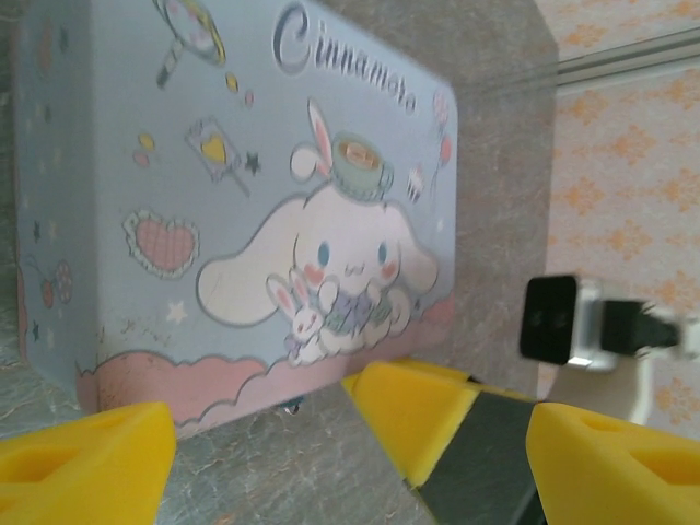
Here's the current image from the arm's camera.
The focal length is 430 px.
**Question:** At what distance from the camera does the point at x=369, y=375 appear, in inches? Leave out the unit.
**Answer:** 5.9

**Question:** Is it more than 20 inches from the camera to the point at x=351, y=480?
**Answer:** Nope.

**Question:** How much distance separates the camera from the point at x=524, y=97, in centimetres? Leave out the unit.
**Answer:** 53.0

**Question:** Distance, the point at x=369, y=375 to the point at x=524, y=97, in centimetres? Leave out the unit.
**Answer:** 50.0

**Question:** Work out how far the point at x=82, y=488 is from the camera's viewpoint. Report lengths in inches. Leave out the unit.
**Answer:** 2.5

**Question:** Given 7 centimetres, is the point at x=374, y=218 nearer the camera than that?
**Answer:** Nope.

